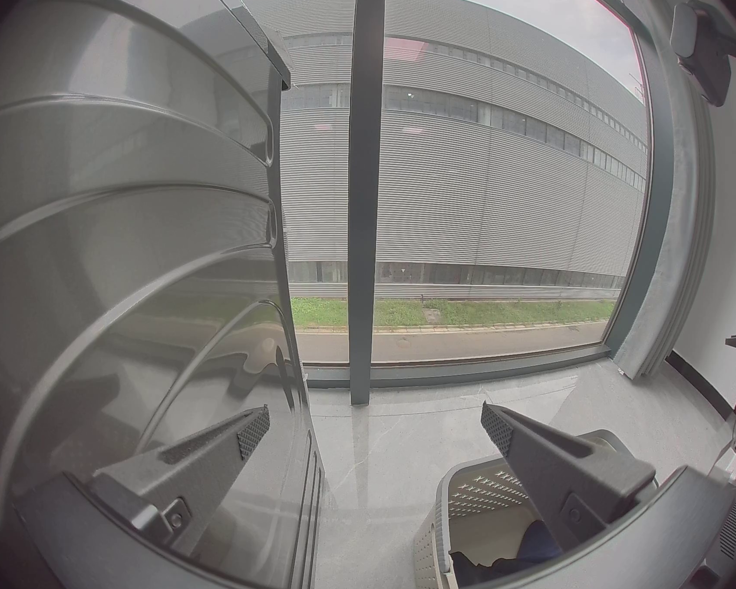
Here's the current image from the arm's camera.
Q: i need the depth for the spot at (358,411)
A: About 72.7 cm
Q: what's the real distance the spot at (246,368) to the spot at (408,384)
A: About 76.1 cm
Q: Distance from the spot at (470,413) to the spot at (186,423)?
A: About 84.9 cm
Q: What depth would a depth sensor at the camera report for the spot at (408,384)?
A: About 82.8 cm
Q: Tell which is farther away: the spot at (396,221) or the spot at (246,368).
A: The spot at (396,221)
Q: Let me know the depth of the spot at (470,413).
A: About 70.6 cm
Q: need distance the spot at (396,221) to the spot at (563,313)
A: About 90.9 cm
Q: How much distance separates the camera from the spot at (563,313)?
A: About 85.3 cm
